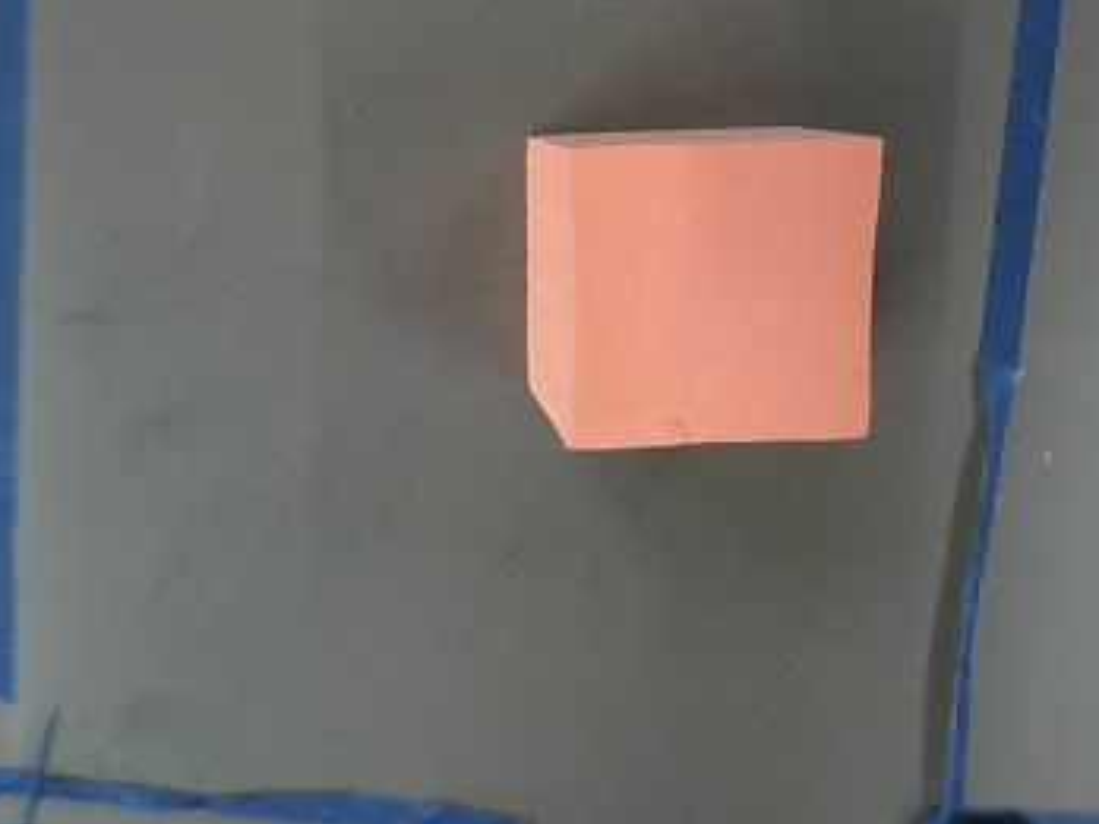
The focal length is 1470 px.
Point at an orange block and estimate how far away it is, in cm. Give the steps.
Pixel: (699, 260)
Endpoints: (705, 131), (705, 440)
Size in pixels = 440 - 131 = 309 px
Real size ~ 6.1 cm
Distance from the camera = focal length * real size / size in pixels = 1470 * 6.1 / 309 = 29.0 cm
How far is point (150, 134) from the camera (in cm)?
33.9
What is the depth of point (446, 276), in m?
0.346
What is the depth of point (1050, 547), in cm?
36.0
